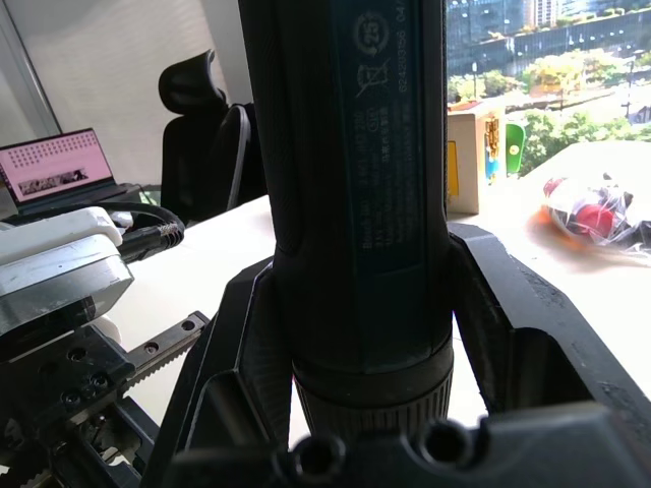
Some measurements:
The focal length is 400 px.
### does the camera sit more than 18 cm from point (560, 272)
yes

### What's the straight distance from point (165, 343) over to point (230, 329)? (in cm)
11.5 cm

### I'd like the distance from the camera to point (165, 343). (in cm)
16.7 cm

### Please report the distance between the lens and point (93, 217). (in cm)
12.8 cm

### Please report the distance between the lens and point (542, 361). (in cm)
5.7 cm

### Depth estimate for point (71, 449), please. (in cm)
14.4 cm

